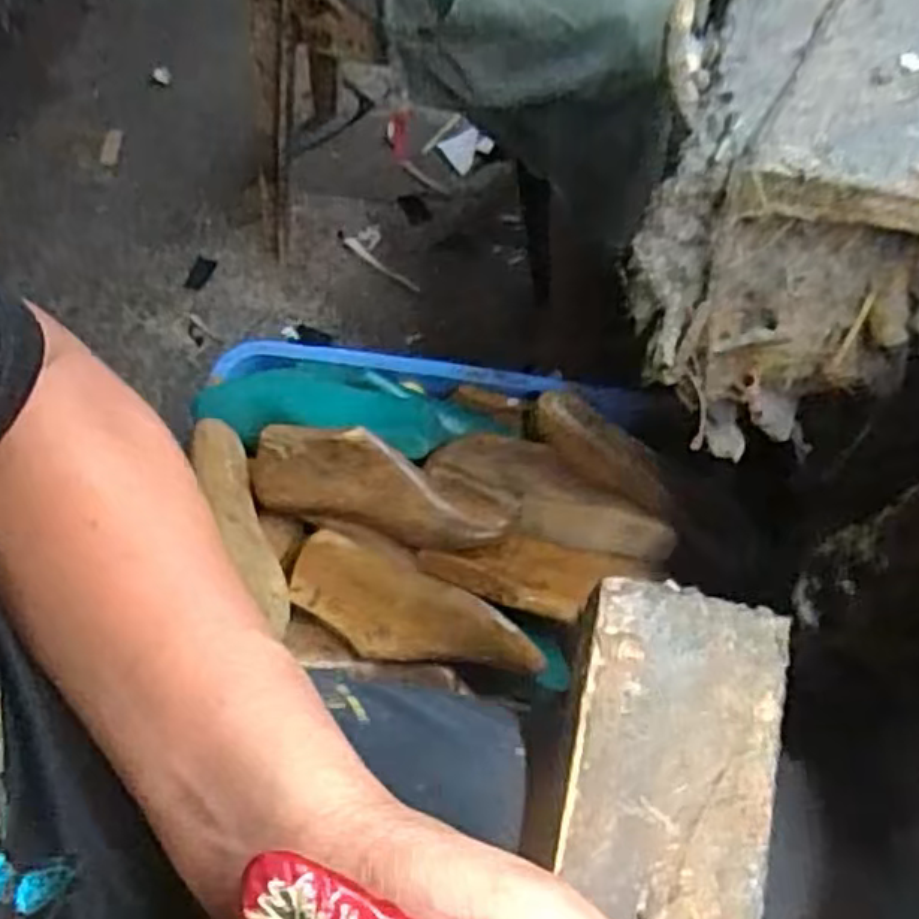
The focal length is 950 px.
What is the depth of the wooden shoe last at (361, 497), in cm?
80.6
